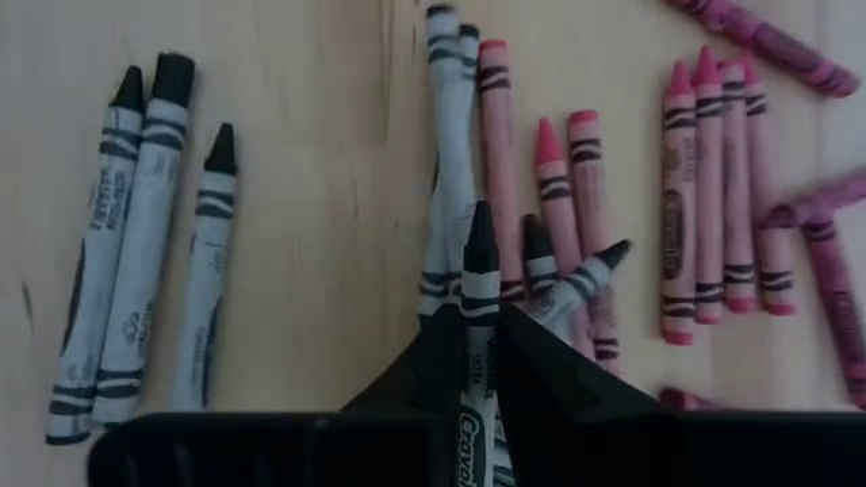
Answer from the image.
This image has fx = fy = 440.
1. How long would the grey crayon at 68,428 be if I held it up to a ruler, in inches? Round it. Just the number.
3
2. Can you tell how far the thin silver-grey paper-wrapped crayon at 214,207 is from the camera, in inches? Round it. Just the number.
4
